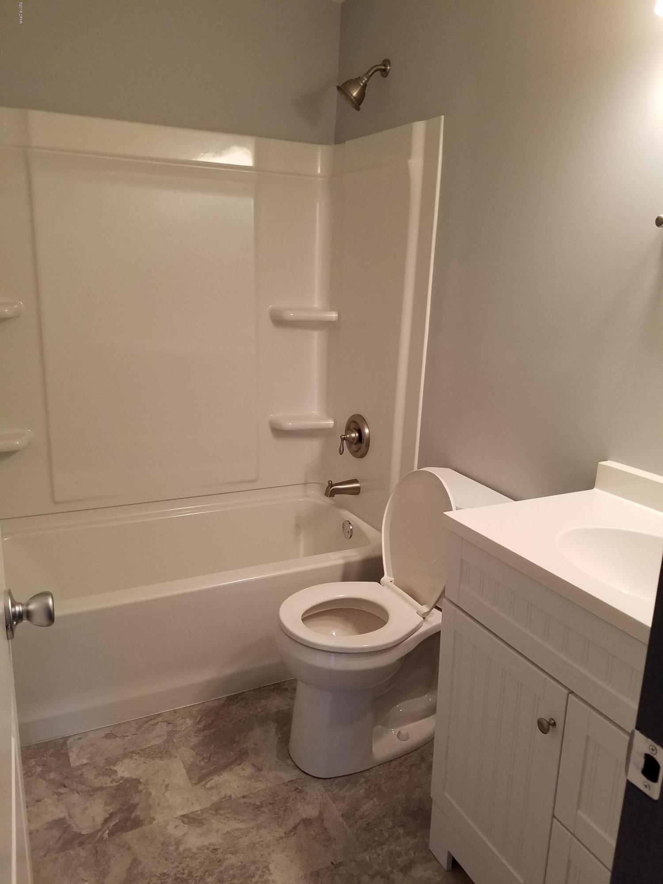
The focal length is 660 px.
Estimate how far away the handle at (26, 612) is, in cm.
86.2
